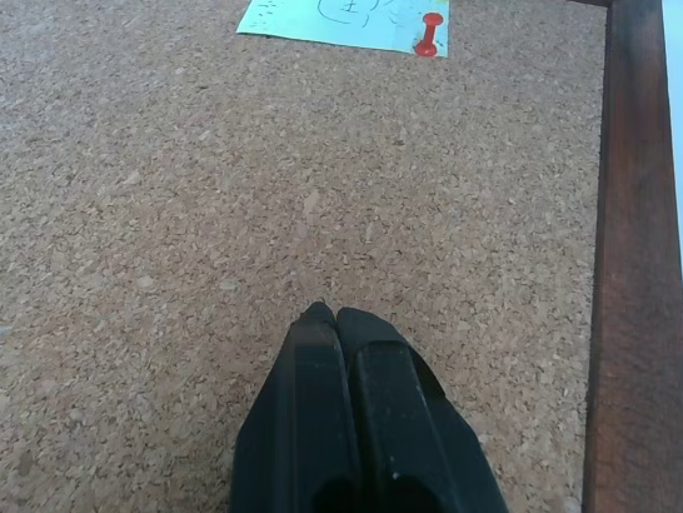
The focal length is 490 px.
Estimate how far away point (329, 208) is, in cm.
12.6
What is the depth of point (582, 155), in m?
0.14
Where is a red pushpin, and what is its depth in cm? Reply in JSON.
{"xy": [424, 48], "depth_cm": 17.1}
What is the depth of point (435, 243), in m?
0.12
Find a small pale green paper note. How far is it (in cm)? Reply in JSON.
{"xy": [340, 11], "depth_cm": 18.5}
